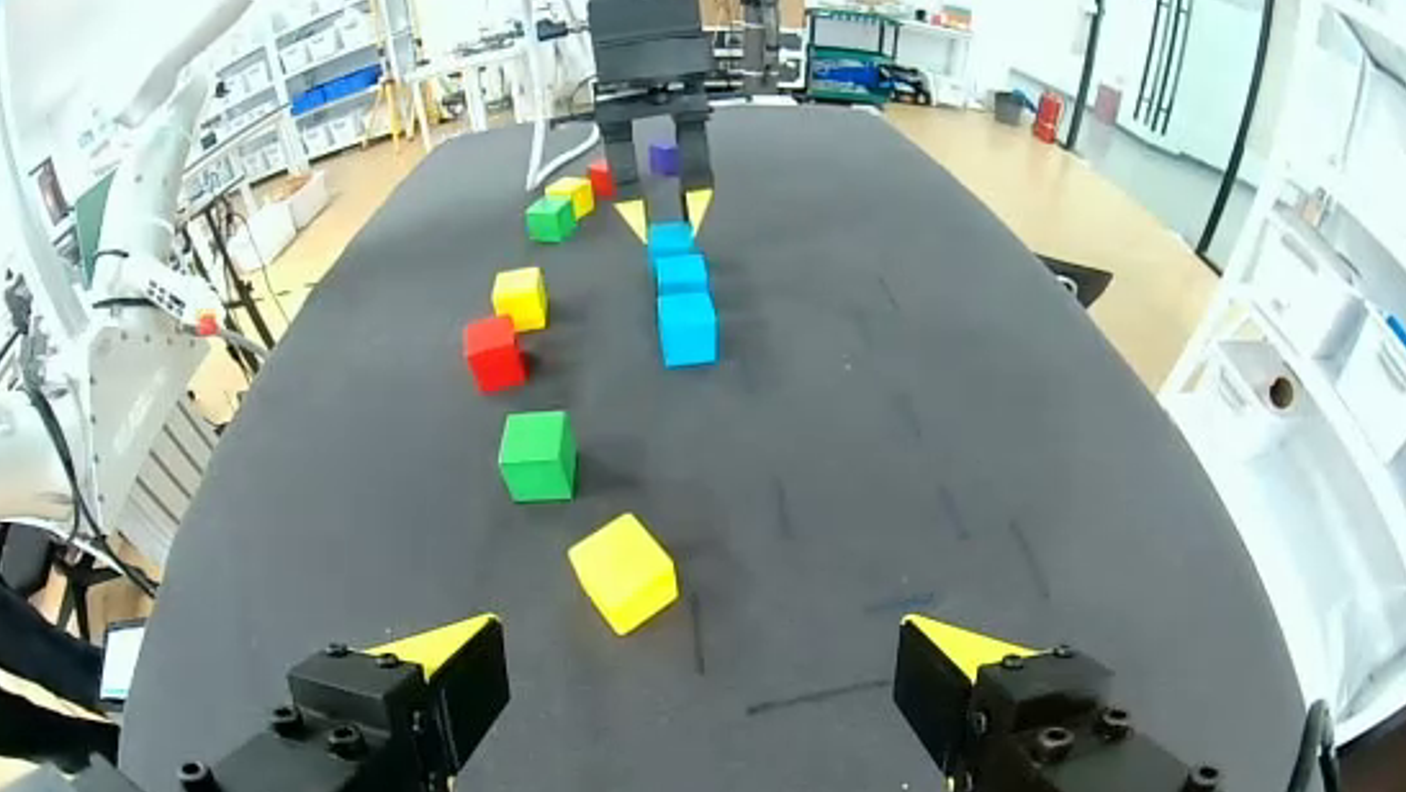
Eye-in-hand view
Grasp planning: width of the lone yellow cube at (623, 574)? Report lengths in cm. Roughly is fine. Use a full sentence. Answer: The estimated width of the lone yellow cube at (623, 574) is 3 centimetres.
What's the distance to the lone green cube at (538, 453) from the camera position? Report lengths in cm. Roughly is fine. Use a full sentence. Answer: The lone green cube at (538, 453) sits 23 centimetres from the camera.
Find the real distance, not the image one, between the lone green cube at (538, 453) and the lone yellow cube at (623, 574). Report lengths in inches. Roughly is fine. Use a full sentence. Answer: The vector from the lone green cube at (538, 453) to the lone yellow cube at (623, 574) has a length of 3 inches.
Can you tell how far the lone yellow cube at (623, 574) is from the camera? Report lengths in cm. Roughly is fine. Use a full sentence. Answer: The camera is separated from the lone yellow cube at (623, 574) by 19 centimetres.
